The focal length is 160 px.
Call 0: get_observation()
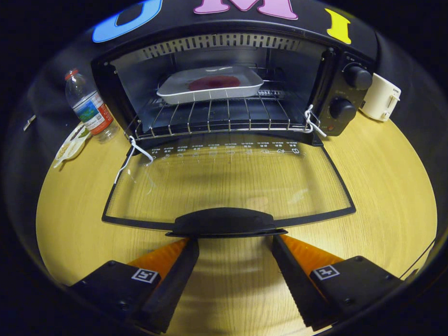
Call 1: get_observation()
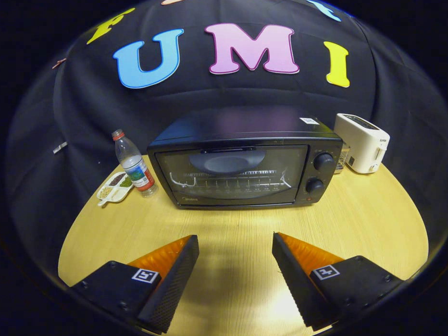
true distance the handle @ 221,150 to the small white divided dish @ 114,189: 43.1 cm
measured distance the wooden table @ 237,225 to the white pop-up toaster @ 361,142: 46.5 cm
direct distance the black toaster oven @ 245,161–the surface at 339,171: 34.9 cm
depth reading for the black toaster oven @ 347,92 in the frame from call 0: 12.3 cm
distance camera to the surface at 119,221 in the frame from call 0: 15.2 cm
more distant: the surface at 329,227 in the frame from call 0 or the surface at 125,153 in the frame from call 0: the surface at 125,153 in the frame from call 0
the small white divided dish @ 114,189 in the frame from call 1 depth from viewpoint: 42.2 cm
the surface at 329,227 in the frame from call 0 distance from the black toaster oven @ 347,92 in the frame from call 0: 19.6 cm
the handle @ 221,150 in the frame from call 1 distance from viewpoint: 22.7 cm
